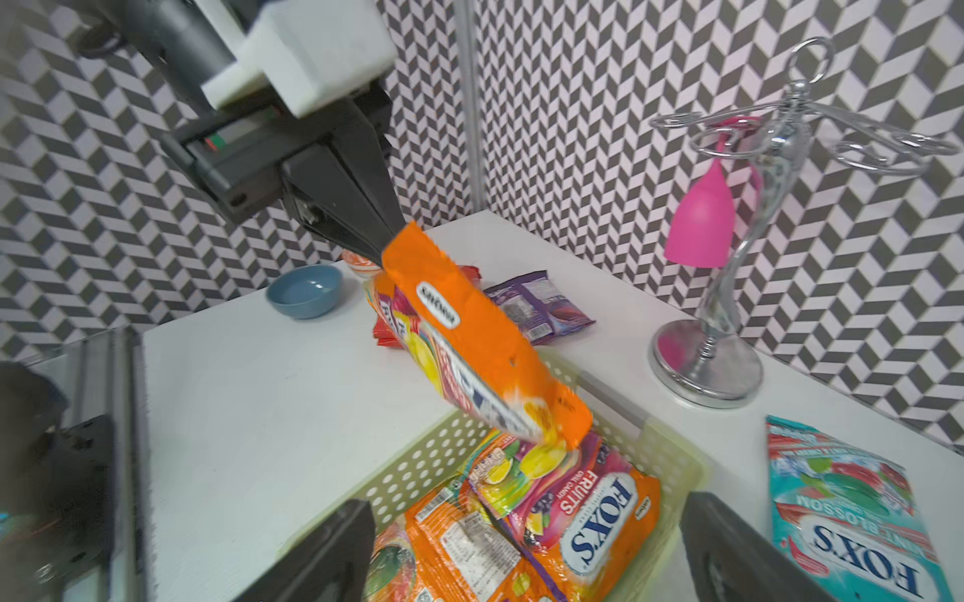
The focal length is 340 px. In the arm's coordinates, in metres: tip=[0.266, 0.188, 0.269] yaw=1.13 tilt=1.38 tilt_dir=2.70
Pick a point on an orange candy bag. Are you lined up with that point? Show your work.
Orange candy bag: pixel (469, 334)
Spot straight below the gripper: below the picture
Error right in the picture ≈ -0.019 m
Error up in the picture ≈ 0.069 m
Picture right, in the arm's axes = (cos(yaw), sin(yaw)) = (cos(1.13), sin(1.13)) = (0.427, 0.904)
Picture up, in the arm's axes = (-sin(yaw), cos(yaw)) = (-0.904, 0.427)
Move = error right × picture right + error up × picture up = -0.019 × (0.427, 0.904) + 0.069 × (-0.904, 0.427) = (-0.070, 0.012) m
Target = tip + move = (0.266, 0.188) + (-0.070, 0.012) = (0.196, 0.200) m
Distance to move = √((-0.070)² + 0.012²) = 0.071 m
Lined up (within 0.02 m)? 0.071 ≥ 0.02, so no
